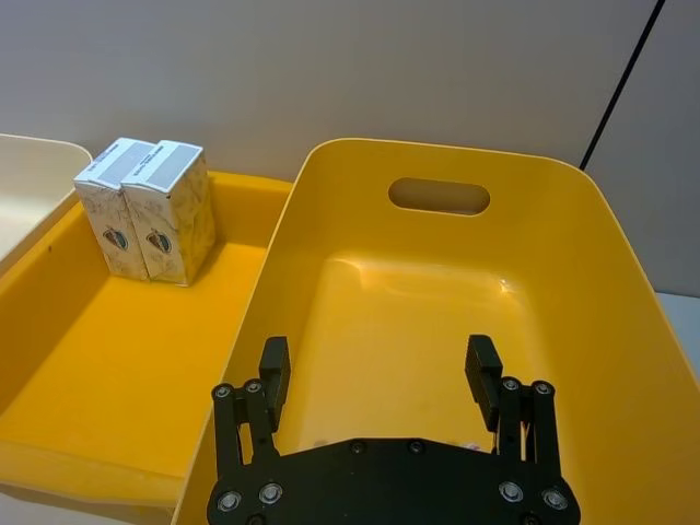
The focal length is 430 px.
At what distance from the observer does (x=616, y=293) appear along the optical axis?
25.0 centimetres

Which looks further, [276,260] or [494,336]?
[494,336]

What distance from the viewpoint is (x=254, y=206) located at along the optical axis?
0.363 m

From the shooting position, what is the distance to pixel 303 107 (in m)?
0.317

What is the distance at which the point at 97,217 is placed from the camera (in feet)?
1.025

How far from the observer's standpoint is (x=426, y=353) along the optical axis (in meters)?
0.330

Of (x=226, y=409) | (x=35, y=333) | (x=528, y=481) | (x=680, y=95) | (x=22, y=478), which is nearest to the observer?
(x=528, y=481)

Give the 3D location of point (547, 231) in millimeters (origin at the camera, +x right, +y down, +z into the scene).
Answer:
(153, -24, 334)

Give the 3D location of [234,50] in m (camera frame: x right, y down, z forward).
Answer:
(-0.081, -0.147, 0.295)

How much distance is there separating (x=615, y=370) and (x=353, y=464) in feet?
0.637

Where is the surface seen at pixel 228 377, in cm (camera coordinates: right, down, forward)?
(-5.1, 4.7, 17.6)

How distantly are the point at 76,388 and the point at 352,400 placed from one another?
7.51 inches

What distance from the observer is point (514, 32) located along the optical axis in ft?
0.856

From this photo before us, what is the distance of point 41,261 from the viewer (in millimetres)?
287

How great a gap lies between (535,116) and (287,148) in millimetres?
185

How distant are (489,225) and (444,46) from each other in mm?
146

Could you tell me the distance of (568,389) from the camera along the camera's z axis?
0.288 metres

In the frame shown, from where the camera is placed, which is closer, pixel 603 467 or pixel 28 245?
pixel 603 467

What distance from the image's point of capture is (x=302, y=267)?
0.310m

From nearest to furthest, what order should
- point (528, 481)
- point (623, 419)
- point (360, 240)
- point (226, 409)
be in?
point (528, 481), point (226, 409), point (623, 419), point (360, 240)

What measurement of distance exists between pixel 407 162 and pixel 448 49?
83mm

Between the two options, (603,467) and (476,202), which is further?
(476,202)

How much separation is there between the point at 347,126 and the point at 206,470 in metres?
0.247
